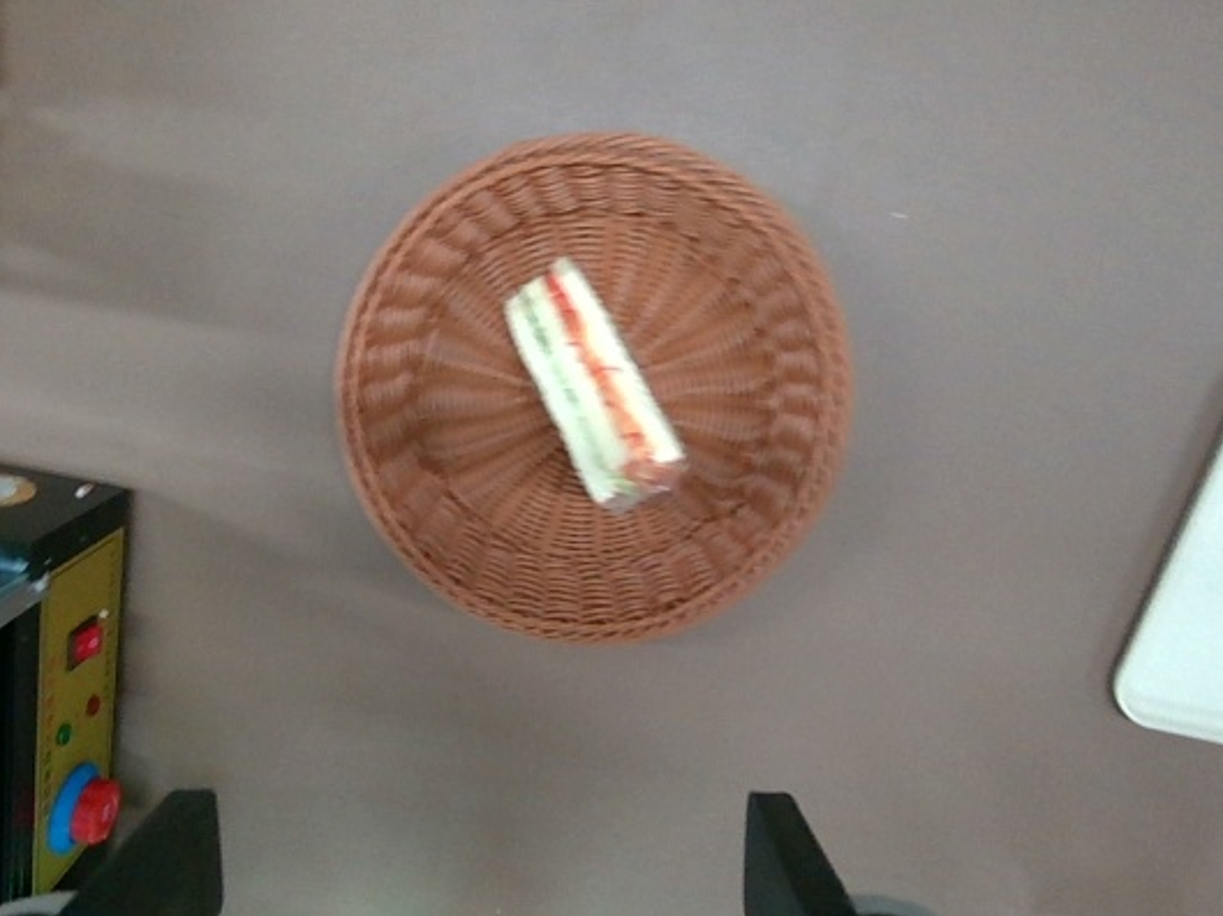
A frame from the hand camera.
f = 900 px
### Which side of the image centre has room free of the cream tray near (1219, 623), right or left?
Left.

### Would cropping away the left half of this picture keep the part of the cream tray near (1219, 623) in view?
Yes.

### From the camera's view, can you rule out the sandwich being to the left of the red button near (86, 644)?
Yes.

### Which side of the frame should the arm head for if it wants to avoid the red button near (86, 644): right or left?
Right.

